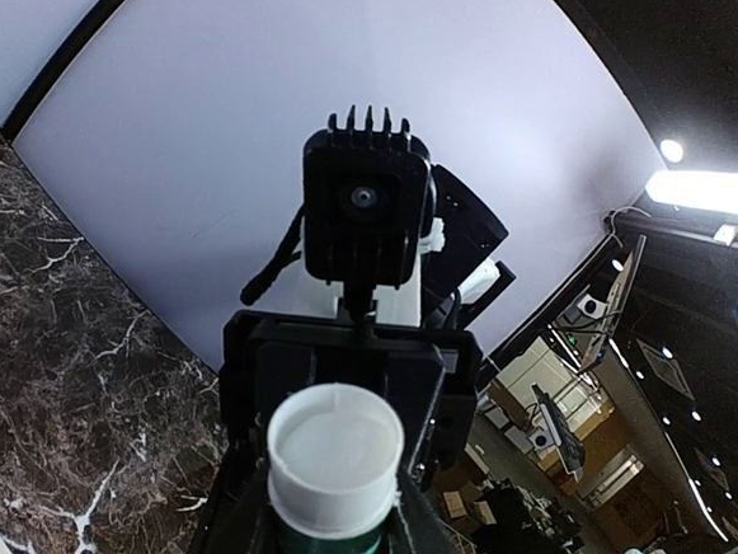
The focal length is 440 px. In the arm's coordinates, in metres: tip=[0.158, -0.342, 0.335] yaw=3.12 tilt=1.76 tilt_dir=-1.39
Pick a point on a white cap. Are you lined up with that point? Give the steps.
White cap: pixel (335, 436)
Spot straight below the gripper: below the image
Gap right in the image ≈ -0.019 m
Gap up in the image ≈ -0.023 m (as if seen from straight overhead; perspective puts the point's pixel above the landing spot)
Image right, in the arm's axes = (cos(yaw), sin(yaw)) = (cos(3.12), sin(3.12)) = (-1.000, 0.022)
Image up, in the arm's axes = (-sin(yaw), cos(yaw)) = (-0.022, -1.000)
Move = gap right × image right + gap up × image up = -0.019 × (-1.000, 0.022) + (-0.023) × (-0.022, -1.000) = (0.020, 0.023) m
Target = tip + move = (0.158, -0.342) + (0.020, 0.023) = (0.178, -0.319) m
Distance to move = √(0.020² + 0.023²) = 0.030 m
Lined up (within 0.02 m)? 0.030 ≥ 0.02, so no
